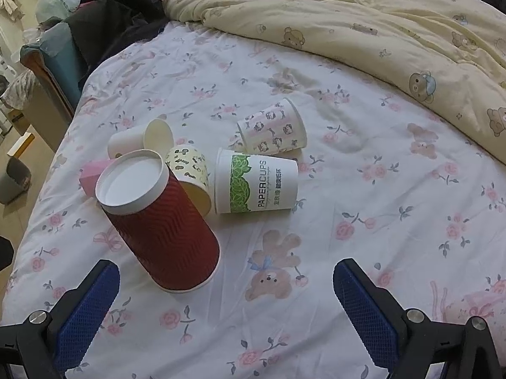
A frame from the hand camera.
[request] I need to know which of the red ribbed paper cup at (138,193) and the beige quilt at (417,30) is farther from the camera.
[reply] the beige quilt
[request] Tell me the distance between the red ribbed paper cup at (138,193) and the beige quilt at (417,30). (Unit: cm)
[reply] 62.2 centimeters
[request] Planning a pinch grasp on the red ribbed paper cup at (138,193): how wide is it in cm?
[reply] 6.3 centimeters
